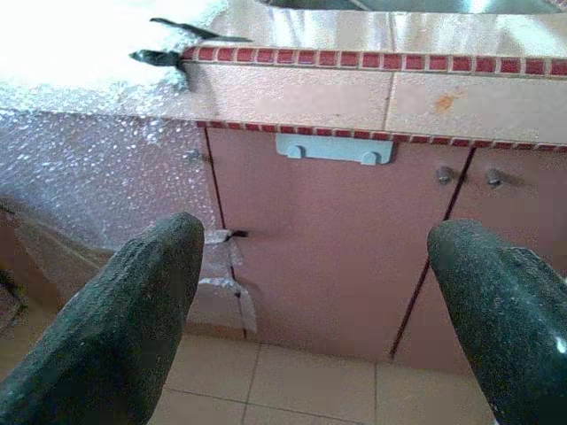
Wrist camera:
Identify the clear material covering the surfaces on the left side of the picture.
Bubble wrap

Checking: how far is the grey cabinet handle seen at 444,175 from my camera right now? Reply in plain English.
Looks like 0.432 m.

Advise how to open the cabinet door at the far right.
Grip its round knob and pull gently

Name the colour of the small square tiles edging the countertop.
Dark red

